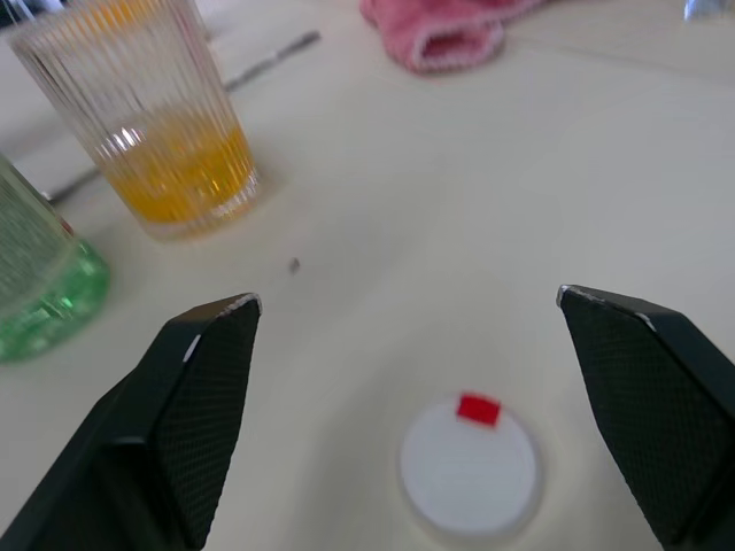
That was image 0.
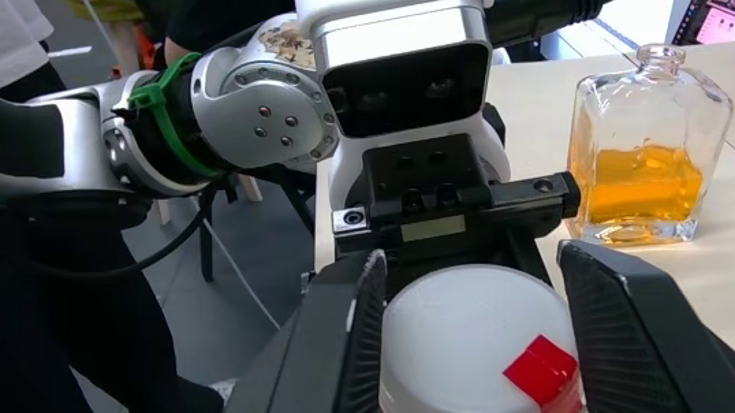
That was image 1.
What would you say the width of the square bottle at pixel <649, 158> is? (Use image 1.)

99 mm wide.

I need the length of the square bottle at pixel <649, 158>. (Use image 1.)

It's 142 mm long.

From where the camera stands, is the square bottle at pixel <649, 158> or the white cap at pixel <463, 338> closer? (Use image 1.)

The white cap is the nearer one.

